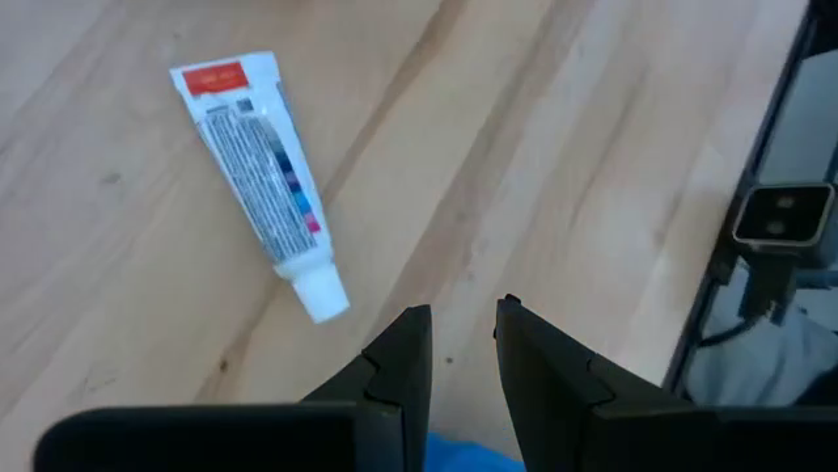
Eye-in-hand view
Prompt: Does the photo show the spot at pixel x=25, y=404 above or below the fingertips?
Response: Below.

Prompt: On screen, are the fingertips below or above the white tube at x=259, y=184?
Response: Below.

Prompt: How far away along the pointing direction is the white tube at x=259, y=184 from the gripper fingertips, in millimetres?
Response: Roughly 49mm.

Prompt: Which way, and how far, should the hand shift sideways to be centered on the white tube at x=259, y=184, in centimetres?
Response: 6.7cm to the left.

